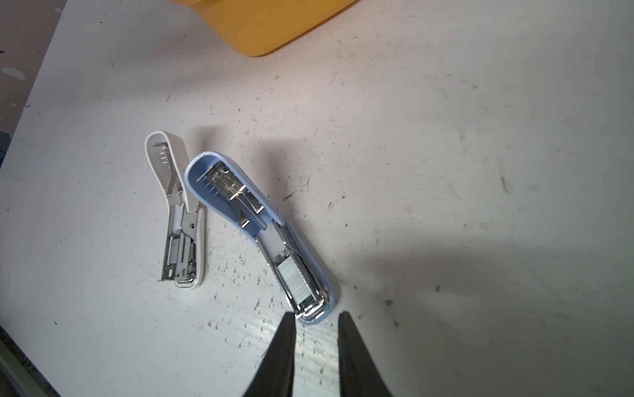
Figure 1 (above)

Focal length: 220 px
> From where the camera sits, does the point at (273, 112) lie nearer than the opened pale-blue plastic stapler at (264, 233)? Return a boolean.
false
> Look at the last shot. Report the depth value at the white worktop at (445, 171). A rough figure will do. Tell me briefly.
About 0.12 m from the camera.
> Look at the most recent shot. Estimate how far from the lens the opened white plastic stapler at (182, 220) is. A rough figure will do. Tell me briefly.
I'd say 0.17 m.
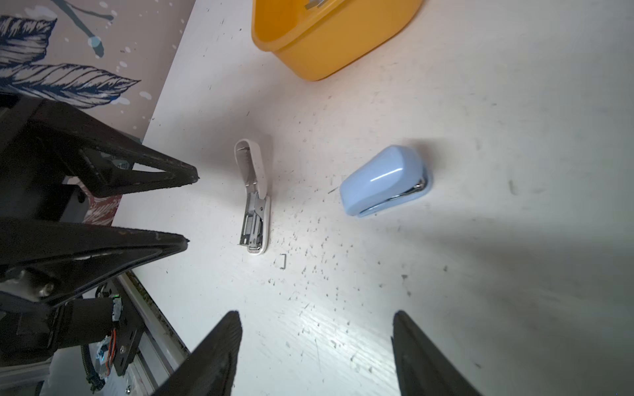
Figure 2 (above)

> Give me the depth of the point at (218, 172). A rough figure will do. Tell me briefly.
Somewhere near 0.32 m.
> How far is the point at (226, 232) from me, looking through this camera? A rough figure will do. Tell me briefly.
Its depth is about 0.27 m.
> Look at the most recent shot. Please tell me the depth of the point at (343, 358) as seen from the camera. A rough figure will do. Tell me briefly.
0.16 m, roughly.
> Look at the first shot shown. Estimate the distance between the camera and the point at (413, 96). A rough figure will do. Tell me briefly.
Approximately 0.14 m.
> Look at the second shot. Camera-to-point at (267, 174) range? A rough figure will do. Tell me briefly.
Roughly 0.26 m from the viewpoint.
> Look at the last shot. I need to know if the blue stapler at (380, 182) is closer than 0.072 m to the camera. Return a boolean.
false
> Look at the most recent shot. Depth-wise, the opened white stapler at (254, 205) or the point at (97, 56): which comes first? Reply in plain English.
The opened white stapler at (254, 205), by the look of it.
